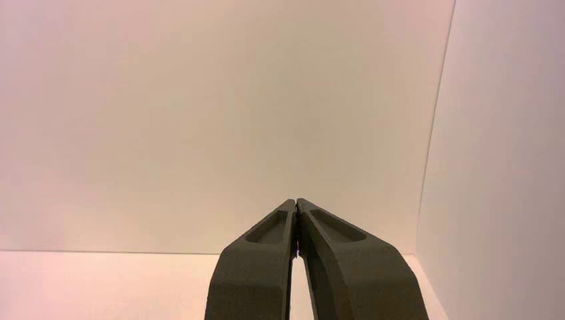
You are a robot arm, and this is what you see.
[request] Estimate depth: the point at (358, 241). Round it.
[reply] 9 centimetres
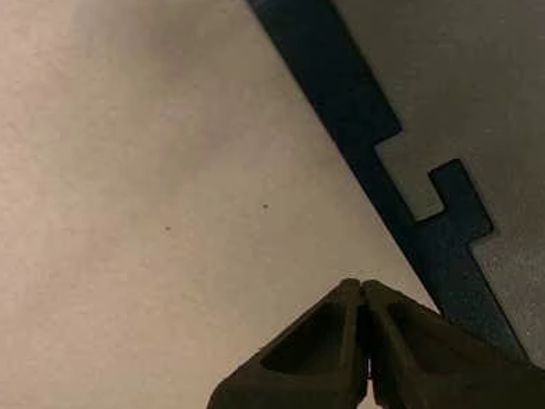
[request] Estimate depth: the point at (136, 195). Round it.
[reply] 20 centimetres
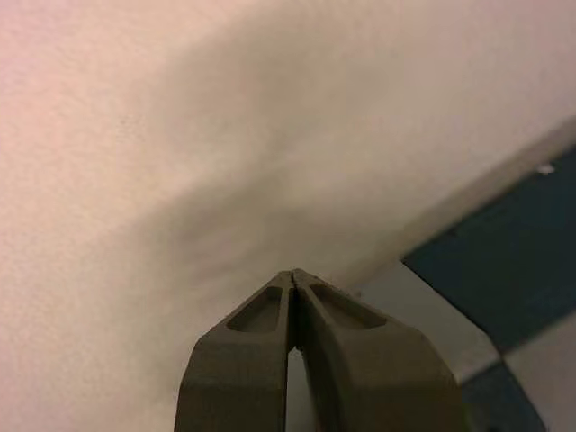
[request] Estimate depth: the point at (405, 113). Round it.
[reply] 20 centimetres
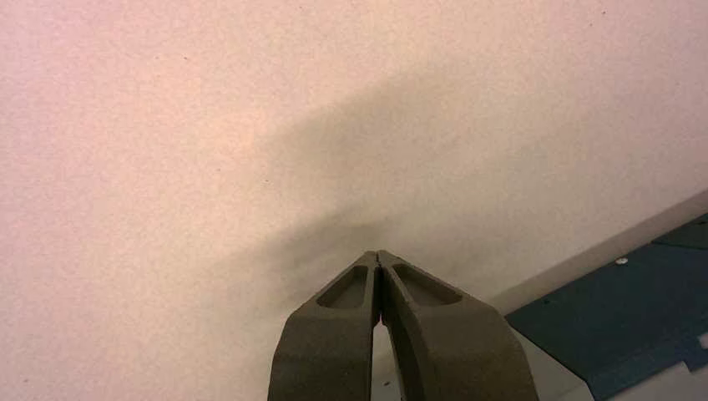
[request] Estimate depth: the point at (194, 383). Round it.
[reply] 22 centimetres
